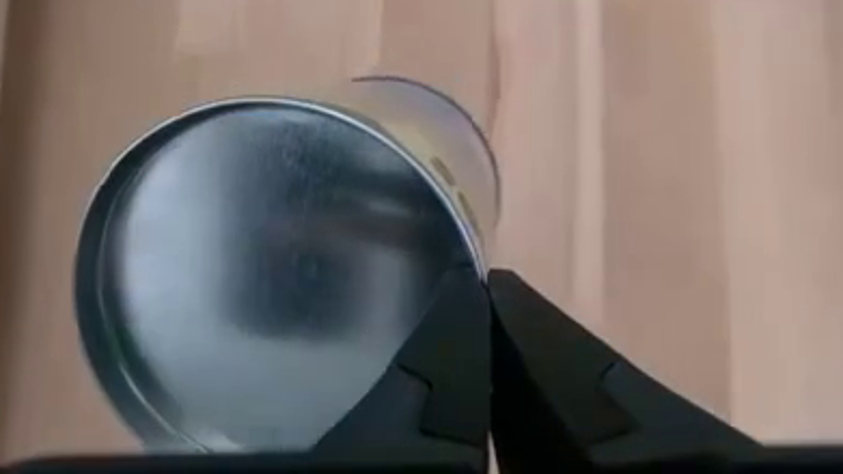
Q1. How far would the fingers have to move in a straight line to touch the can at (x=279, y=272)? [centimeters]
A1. 3.5 centimeters.

